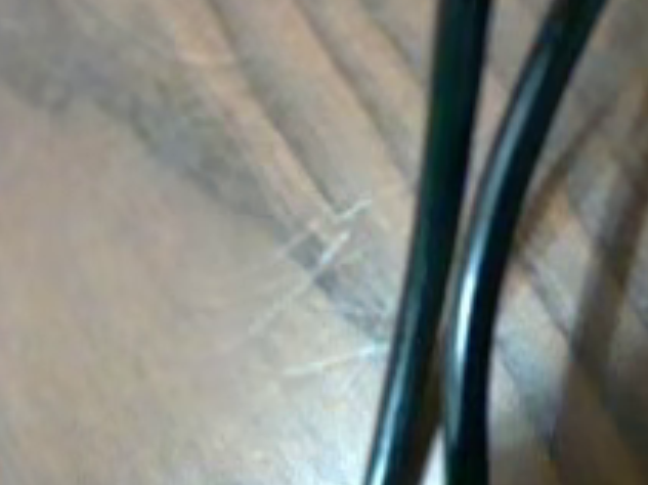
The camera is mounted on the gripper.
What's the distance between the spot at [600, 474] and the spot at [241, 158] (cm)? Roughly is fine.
~6 centimeters

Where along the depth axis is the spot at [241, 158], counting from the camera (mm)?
~124 millimeters

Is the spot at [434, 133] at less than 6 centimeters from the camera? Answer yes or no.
no

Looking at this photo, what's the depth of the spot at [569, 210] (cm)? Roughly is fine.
~10 centimeters

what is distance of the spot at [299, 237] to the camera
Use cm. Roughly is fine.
~12 centimeters

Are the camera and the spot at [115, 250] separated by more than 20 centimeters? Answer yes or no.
no

